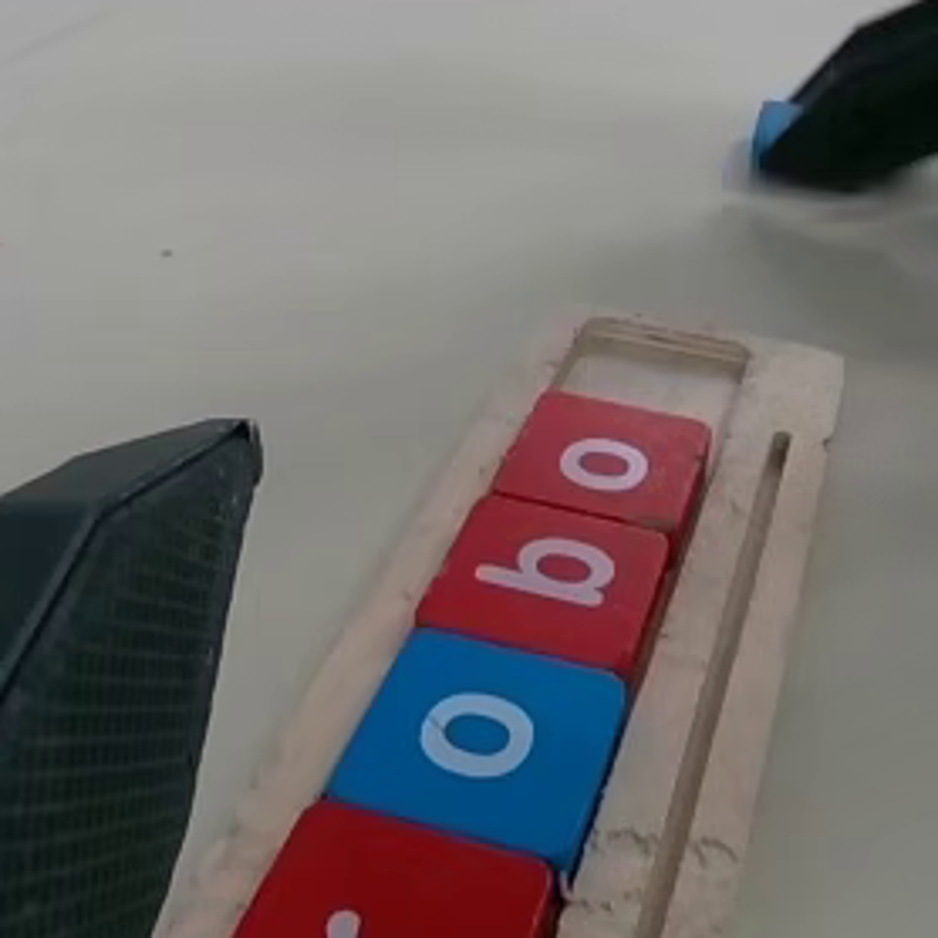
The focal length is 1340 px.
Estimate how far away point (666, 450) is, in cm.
22.2
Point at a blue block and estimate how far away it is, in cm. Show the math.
Location: (484, 740)
Opposite edges: (372, 704), (603, 778)
Size in pixels = sqrt((603 - 372)^2 + (778 - 704)^2) = 243 px
Real size: about 3.1 cm
Distance = focal length * real size / size in pixels = 1340 * 3.1 / 243 = 17.1 cm
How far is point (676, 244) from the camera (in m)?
0.308
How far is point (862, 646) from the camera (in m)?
0.209
